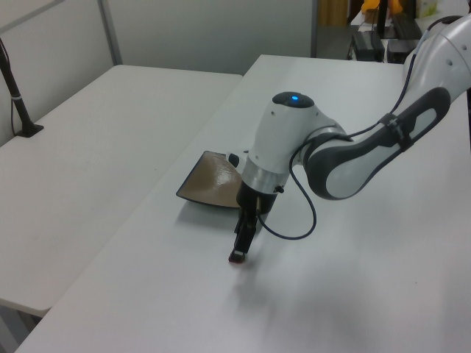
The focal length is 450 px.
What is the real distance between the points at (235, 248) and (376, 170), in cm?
29.8
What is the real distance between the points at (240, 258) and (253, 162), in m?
0.209
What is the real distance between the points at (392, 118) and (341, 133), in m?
0.094
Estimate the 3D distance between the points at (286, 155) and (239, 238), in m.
0.184
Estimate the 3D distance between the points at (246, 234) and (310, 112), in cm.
25.6
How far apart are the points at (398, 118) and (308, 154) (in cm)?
15.5
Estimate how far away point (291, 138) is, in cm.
76.6
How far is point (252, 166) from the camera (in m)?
0.811
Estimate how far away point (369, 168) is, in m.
0.727
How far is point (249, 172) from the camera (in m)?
0.820
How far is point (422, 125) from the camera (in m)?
0.717
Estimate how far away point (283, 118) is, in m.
0.751
